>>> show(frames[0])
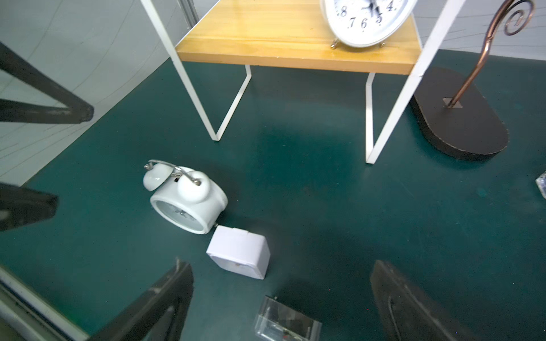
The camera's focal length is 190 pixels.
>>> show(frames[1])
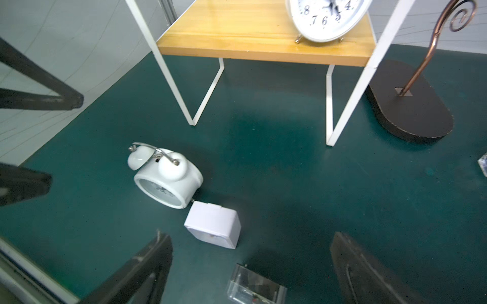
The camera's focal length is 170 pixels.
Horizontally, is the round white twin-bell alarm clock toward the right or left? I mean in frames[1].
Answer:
left
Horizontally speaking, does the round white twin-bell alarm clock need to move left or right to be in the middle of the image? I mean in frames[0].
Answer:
right
